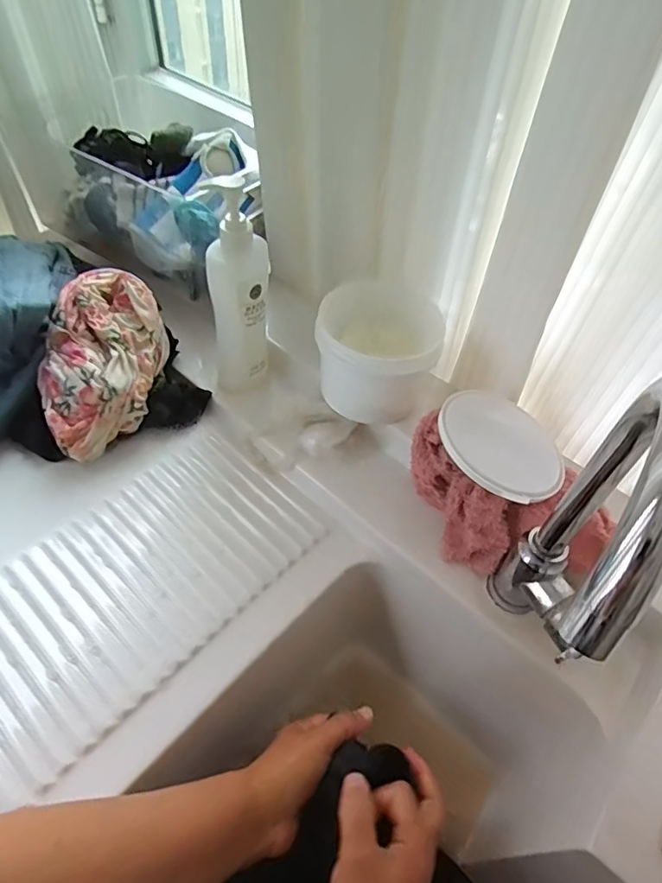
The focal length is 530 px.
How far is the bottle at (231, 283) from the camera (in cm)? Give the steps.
Edge pixels: (227, 176), (250, 389)
True size: about 21.7 cm
Size in pixels = sqrt((250 - 227)^2 + (389 - 176)^2) = 214 px
Distance from the camera = focal length * true size / size in pixels = 530 * 21.7 / 214 = 53.7 cm
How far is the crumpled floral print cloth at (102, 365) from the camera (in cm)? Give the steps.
Edge pixels: (135, 275), (68, 458)
True size: about 20.9 cm
Size in pixels = sqrt((135 - 68)^2 + (458 - 275)^2) = 195 px
Distance from the camera = focal length * true size / size in pixels = 530 * 20.9 / 195 = 56.8 cm
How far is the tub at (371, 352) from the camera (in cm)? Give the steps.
Edge pixels: (379, 281), (379, 424)
True size: about 14.8 cm
Size in pixels = 424 - 281 = 143 px
Distance from the camera = focal length * true size / size in pixels = 530 * 14.8 / 143 = 54.9 cm
